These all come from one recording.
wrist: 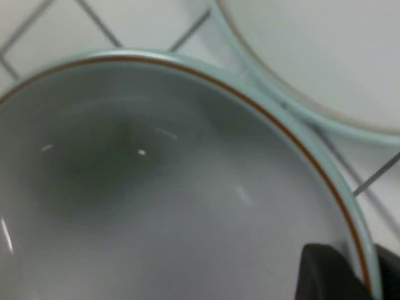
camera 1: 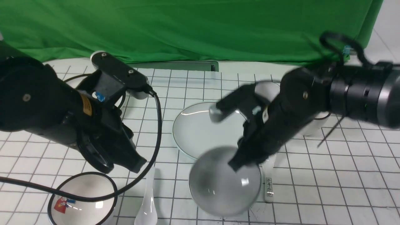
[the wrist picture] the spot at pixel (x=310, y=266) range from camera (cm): 10
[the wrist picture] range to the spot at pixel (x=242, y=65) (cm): 18
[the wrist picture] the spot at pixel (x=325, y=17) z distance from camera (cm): 17
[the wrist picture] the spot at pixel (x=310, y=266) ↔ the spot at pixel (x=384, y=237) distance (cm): 11
